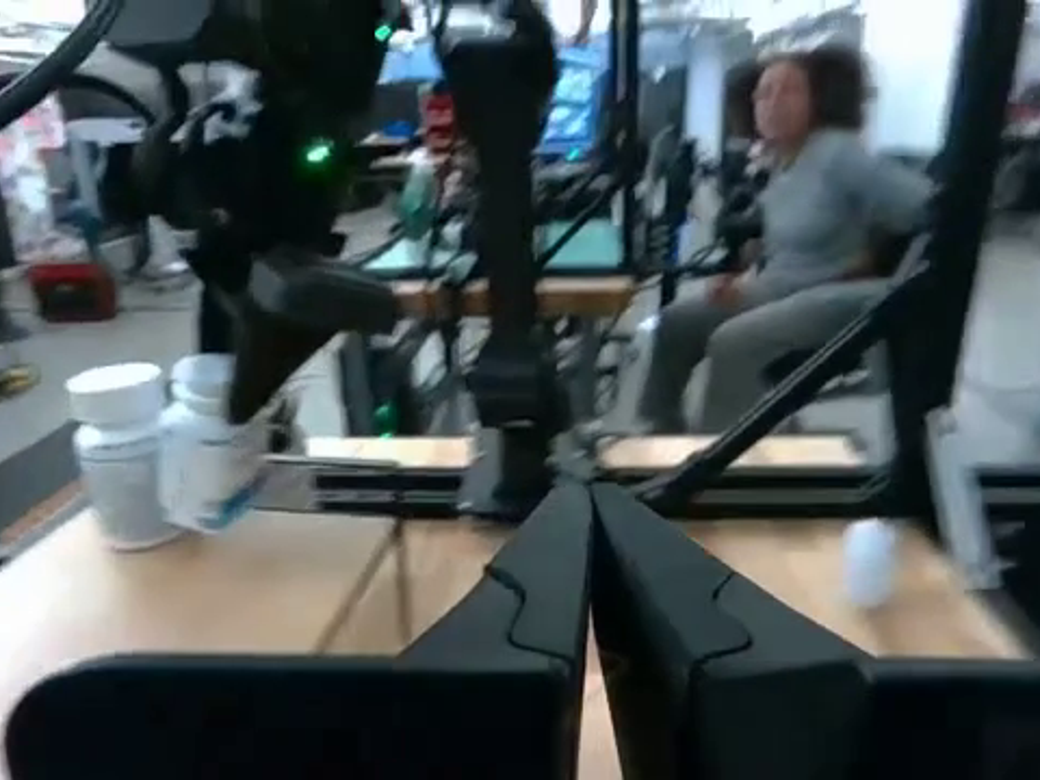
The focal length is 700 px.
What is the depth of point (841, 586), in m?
0.579
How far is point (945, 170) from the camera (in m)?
0.552
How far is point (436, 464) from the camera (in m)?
0.785
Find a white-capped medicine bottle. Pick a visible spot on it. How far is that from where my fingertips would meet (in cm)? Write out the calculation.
Where the fingertips would meet: at (601, 519), depth ≈ 11.0 cm
White-capped medicine bottle: at (113, 391), depth ≈ 35.3 cm
Ahead = object depth - fingertip depth = 35.3 - 11.0 = 24.3 cm
Right of the fingertips ≈ -22.4 cm
Down from the fingertips ≈ -2.2 cm
Total distance = sqrt(ahead^2 + right^2 + down^2) = sqrt(24.3^2 + (-22.4)^2 + (-2.2)^2) = 33.1 cm
